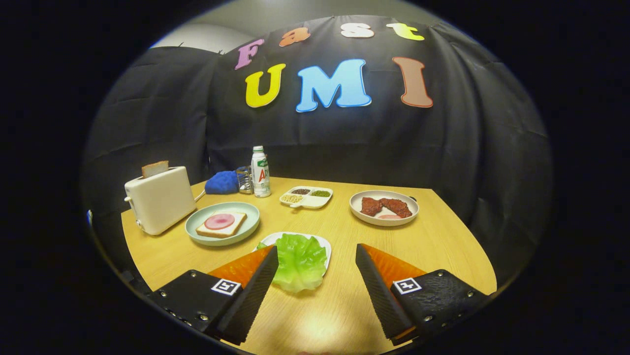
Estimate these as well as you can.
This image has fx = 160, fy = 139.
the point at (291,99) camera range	27.0 inches
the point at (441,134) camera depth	18.2 inches
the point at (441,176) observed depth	20.8 inches
